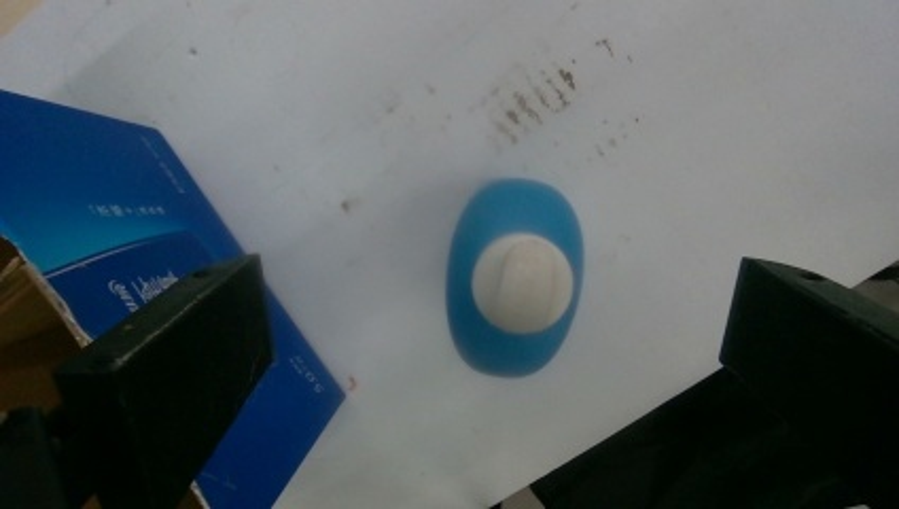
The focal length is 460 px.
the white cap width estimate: 3 centimetres.
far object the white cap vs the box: The box.
